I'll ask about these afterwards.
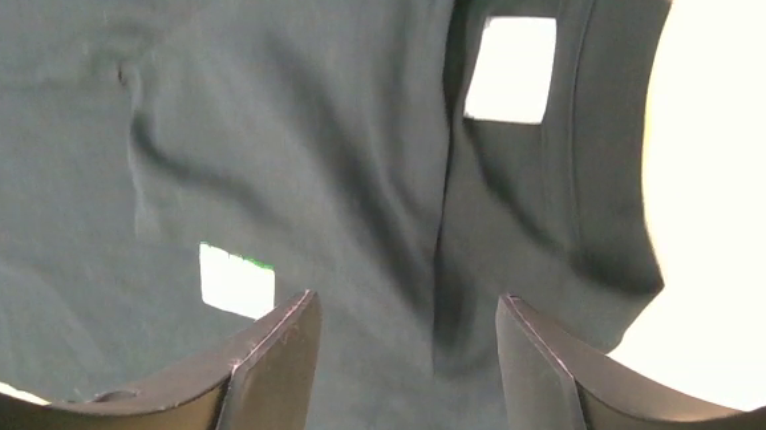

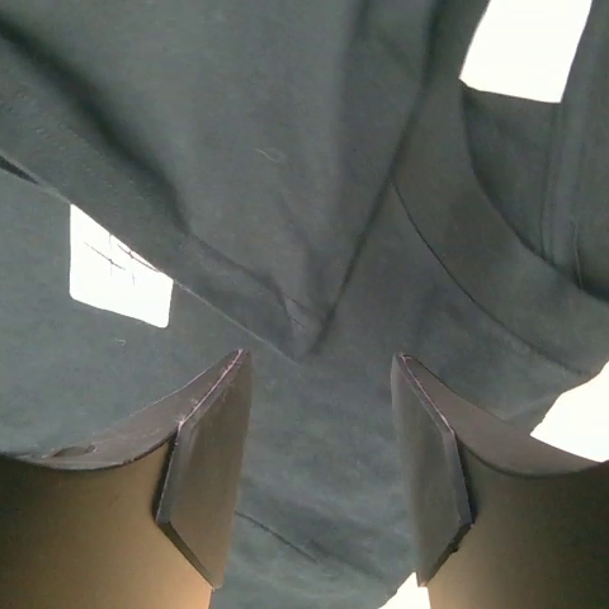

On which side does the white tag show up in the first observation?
right
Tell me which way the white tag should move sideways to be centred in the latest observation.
right
